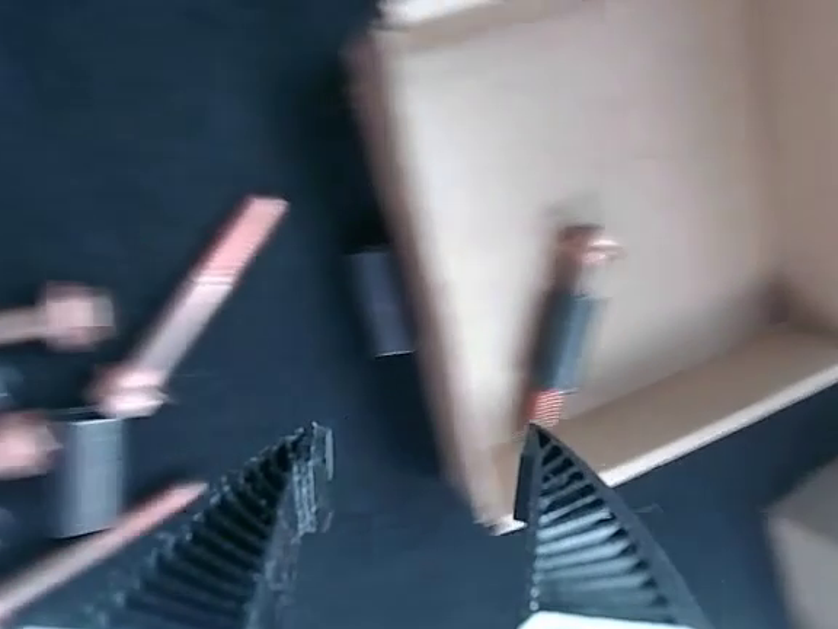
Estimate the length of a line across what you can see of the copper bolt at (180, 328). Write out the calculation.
True span ≈ 8.5 cm
Edge pixels: (109, 415), (286, 203)
Apparent span = √((286 − 109)² + (415 − 203)²) = 276 px
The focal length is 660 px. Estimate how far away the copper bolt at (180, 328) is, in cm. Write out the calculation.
Depth = focal length × true span ÷ apparent span = 660 × 8.5 ÷ 276 = 20.3 cm
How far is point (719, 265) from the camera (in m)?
0.257
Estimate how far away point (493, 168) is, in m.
0.225
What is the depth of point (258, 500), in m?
0.107
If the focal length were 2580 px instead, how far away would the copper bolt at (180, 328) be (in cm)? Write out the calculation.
Depth = focal length × true span ÷ apparent span = 2580 × 8.5 ÷ 276 = 79.5 cm
